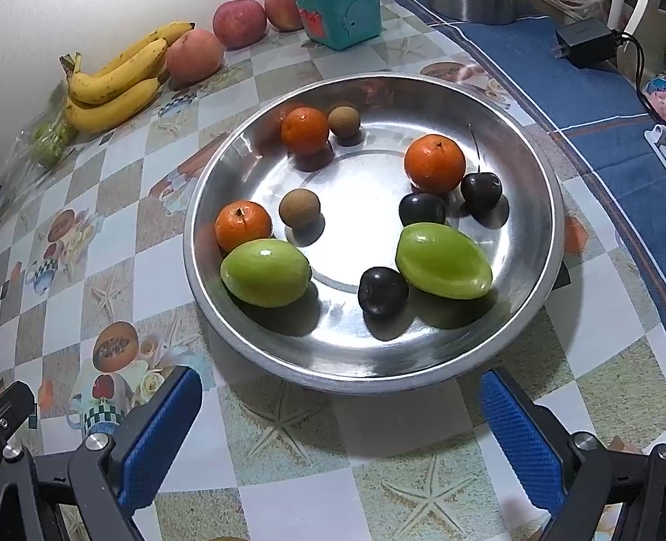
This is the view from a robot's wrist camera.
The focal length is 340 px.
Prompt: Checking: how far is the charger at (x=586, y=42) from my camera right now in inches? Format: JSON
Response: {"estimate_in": 8.8}

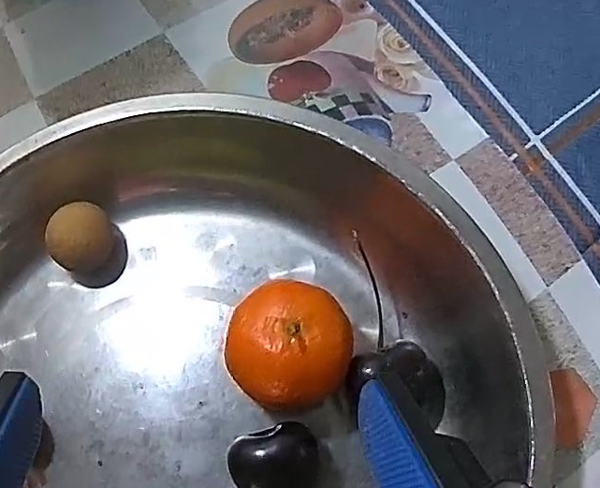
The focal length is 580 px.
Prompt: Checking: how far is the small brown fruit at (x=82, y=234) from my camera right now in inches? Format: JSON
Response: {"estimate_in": 7.3}

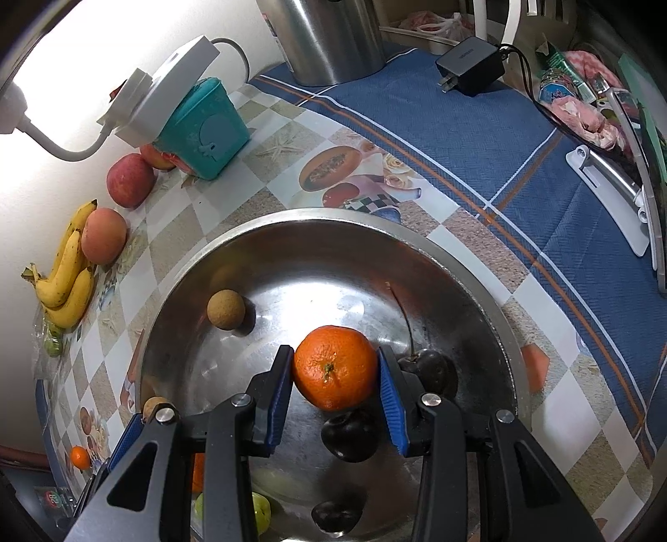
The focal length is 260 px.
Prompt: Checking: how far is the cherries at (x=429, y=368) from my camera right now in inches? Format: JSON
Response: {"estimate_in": 4.1}

